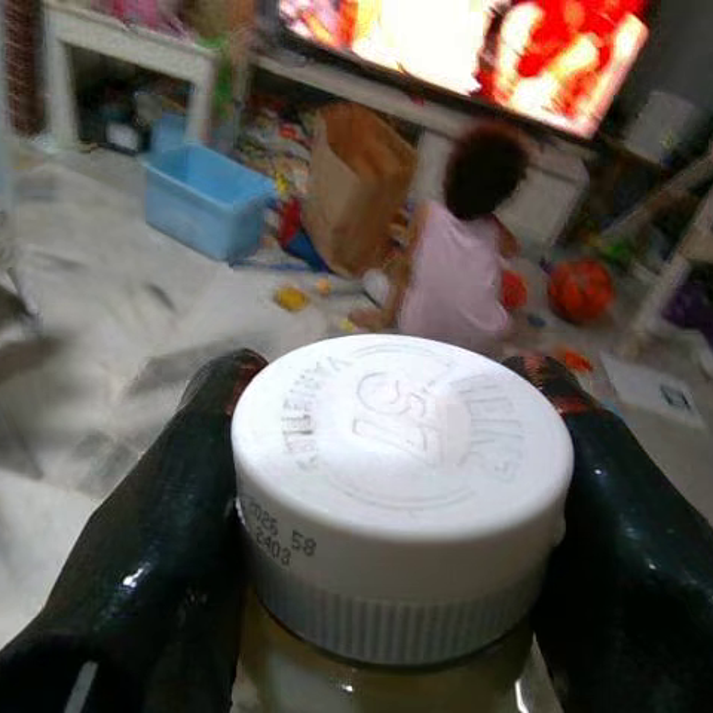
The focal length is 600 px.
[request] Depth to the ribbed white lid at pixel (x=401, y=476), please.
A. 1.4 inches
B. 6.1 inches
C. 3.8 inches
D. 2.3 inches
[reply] D. 2.3 inches
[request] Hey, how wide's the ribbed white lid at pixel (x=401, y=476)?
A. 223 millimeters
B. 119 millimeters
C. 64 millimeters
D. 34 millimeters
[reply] D. 34 millimeters
